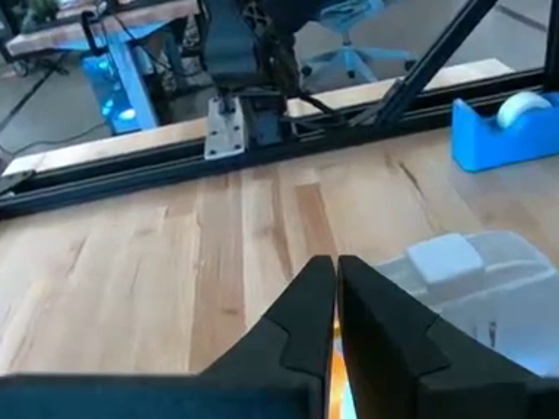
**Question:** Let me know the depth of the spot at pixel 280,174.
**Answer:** about 56.8 cm

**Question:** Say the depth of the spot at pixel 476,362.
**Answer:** about 6.0 cm

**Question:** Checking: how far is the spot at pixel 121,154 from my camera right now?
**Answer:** about 64.3 cm

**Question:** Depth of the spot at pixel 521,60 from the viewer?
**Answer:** about 258.7 cm

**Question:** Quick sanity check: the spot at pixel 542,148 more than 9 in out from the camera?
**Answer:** yes

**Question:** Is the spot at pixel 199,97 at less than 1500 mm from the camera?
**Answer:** no

